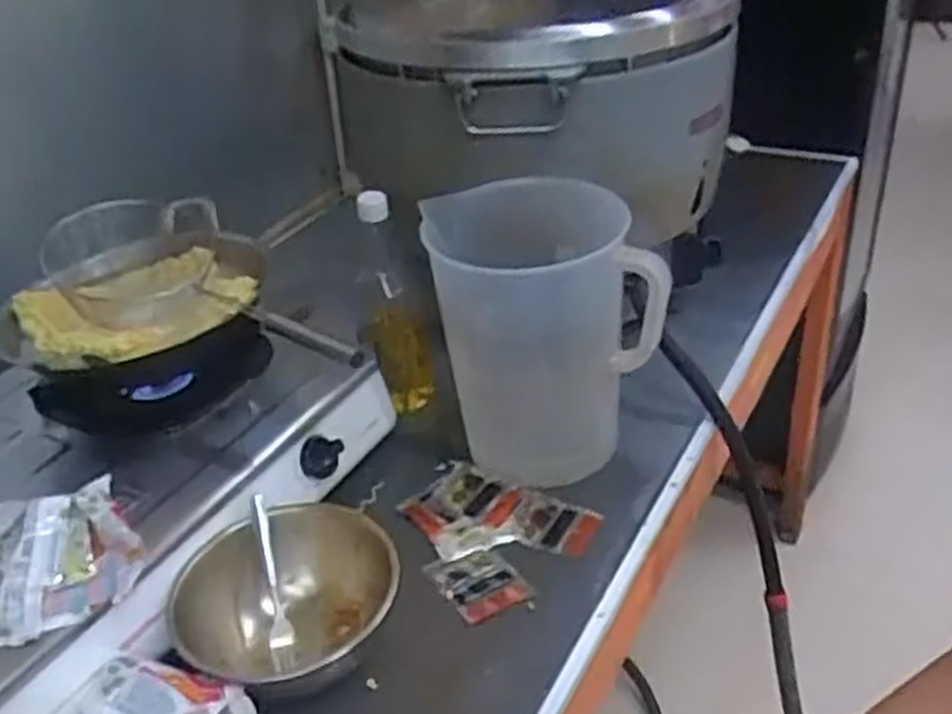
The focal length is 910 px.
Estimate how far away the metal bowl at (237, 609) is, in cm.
79.4
